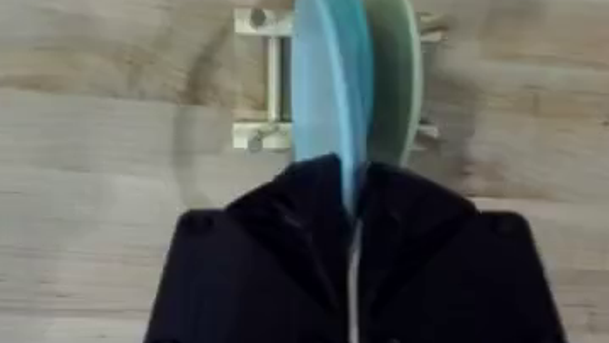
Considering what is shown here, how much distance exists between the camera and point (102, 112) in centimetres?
37.8

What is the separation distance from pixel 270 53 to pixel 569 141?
207 mm

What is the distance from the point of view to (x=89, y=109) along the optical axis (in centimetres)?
37.7

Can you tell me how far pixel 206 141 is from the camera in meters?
0.39

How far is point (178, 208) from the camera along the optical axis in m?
0.39

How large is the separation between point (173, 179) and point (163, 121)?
0.04 meters

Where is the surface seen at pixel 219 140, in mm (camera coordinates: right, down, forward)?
(-52, -20, 386)

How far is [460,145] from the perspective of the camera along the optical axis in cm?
39.9

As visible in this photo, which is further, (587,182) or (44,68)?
(587,182)

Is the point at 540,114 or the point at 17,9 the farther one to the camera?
the point at 540,114

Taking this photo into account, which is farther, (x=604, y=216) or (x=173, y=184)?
(x=604, y=216)

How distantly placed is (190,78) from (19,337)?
0.19m

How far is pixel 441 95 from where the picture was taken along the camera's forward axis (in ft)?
1.29

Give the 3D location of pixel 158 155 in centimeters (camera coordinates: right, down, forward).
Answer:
(-8.8, -1.0, 38.4)

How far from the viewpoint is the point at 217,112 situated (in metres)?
0.38

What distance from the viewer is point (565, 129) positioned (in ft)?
1.32

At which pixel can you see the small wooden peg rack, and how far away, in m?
(275, 78), 0.372 m

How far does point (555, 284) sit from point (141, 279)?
0.895 feet
